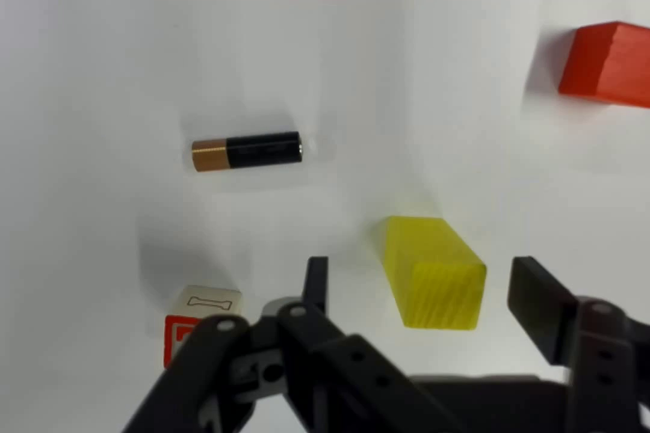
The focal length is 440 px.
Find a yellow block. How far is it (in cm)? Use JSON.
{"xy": [442, 288], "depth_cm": 15.8}
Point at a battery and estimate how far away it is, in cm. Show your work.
Pixel: (247, 151)
Opposite edges: (192, 157), (302, 146)
Span in pixels = √((302 − 192)² + (157 − 146)²) = 111 px
Actual span ≈ 4.6 cm
Depth = focal length × actual span / span in pixels = 440 × 4.6 / 111 = 18.2 cm
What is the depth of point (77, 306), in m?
0.220
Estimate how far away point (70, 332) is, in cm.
22.5
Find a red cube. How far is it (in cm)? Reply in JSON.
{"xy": [632, 66], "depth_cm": 17.0}
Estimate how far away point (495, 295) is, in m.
0.232
